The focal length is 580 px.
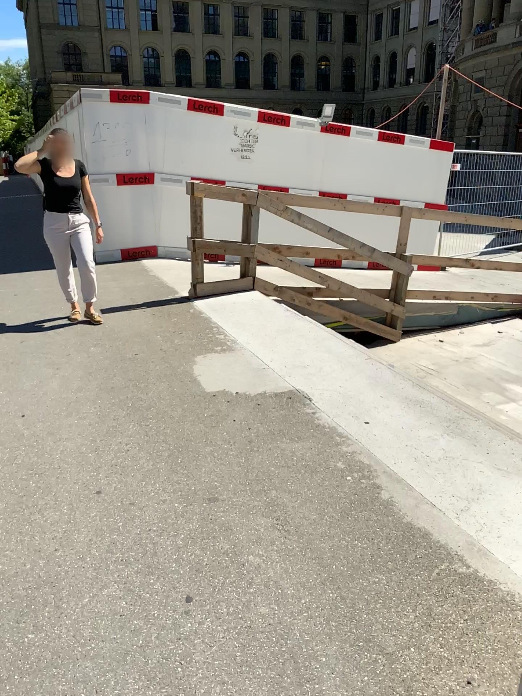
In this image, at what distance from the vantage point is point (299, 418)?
3.08 meters

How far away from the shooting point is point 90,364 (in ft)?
12.9

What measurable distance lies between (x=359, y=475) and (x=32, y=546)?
134 cm

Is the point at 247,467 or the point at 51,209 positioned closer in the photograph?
the point at 247,467

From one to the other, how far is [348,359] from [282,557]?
202 centimetres

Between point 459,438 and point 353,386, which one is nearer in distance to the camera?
point 459,438

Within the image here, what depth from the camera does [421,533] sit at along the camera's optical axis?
7.07 feet

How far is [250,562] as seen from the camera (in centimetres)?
202

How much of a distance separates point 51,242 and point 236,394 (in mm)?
2426

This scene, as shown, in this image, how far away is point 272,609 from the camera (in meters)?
1.82

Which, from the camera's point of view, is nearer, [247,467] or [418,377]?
[247,467]

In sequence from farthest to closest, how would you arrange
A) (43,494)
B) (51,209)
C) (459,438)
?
(51,209) > (459,438) > (43,494)

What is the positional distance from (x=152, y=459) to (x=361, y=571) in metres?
1.16

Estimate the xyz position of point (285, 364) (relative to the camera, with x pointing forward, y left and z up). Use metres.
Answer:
(3.82, -0.15, -0.12)

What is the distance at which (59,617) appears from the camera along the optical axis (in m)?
1.81

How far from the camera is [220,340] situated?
171 inches

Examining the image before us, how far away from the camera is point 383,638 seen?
170 cm

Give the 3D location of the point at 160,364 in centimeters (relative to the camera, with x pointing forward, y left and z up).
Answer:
(391, 68, -12)

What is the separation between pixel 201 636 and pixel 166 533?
0.53m

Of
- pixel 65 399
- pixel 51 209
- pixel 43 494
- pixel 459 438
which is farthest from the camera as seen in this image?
pixel 51 209

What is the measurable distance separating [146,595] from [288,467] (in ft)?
3.01

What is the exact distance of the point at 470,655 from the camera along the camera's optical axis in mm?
1634

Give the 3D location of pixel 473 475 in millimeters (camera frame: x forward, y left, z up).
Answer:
(2504, -910, -560)
